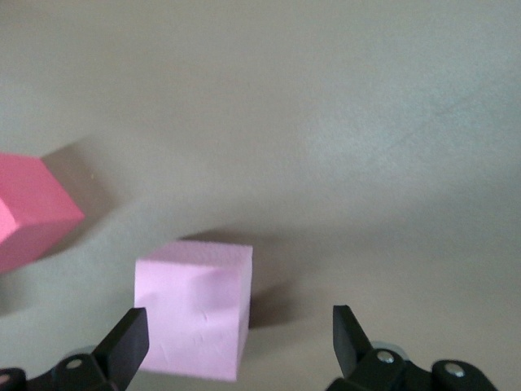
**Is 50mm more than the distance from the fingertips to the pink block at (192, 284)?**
yes

